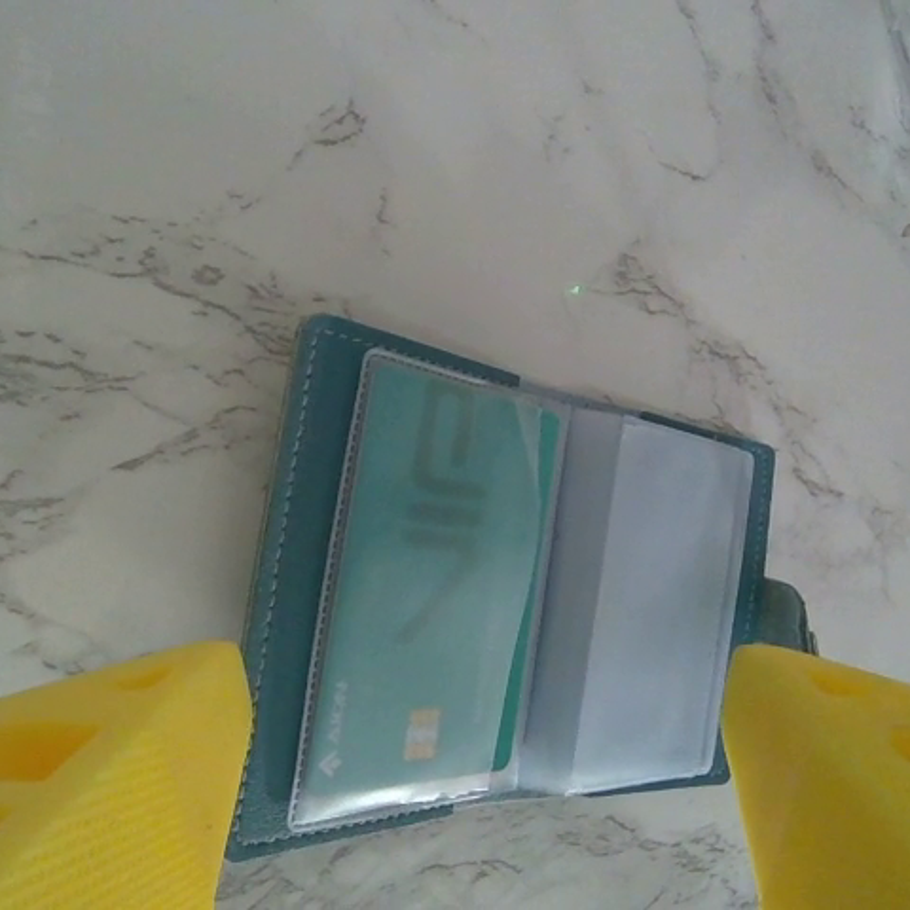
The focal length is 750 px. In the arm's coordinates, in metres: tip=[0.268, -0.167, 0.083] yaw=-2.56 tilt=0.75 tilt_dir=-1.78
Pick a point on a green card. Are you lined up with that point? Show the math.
Green card: at (444, 609)
Where the gripper would land if lowered straight down: (327, 601)
Offset right in the picture ≈ 0.026 m
Offset up in the picture ≈ -0.005 m
Picture right, in the arm's axes = (cos(yaw), sin(yaw)) = (cos(-2.56), sin(-2.56)) = (-0.836, -0.549)
Picture up, in the arm's axes = (-sin(yaw), cos(yaw)) = (0.549, -0.836)
Move = offset right · picture right + offset up · picture up = 0.026 · (-0.836, -0.549) + (-0.005) · (0.549, -0.836) = (-0.024, -0.010) m
Target = tip + move = (0.268, -0.167) + (-0.024, -0.010) = (0.244, -0.177) m
Distance to move = √((-0.024)² + (-0.010)²) = 0.026 m
Lined up (within 0.02 m)? 0.026 ≥ 0.02, so no
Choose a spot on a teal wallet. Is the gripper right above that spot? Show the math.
Teal wallet: at (283, 569)
Where the gripper would land if lowered straight down: (327, 601)
Offset right in the picture ≈ -0.009 m
Offset up in the picture ≈ 0.007 m
Picture right, in the arm's axes = (cos(yaw), sin(yaw)) = (cos(-2.56), sin(-2.56)) = (-0.836, -0.549)
Picture up, in the arm's axes = (-sin(yaw), cos(yaw)) = (0.549, -0.836)
Move = offset right · picture right + offset up · picture up = -0.009 · (-0.836, -0.549) + 0.007 · (0.549, -0.836) = (0.011, -0.001) m
Target = tip + move = (0.268, -0.167) + (0.011, -0.001) = (0.279, -0.168) m
Distance to move = √(0.011² + (-0.001)²) = 0.011 m
Lined up (within 0.02 m)? 0.011 < 0.02, so yes
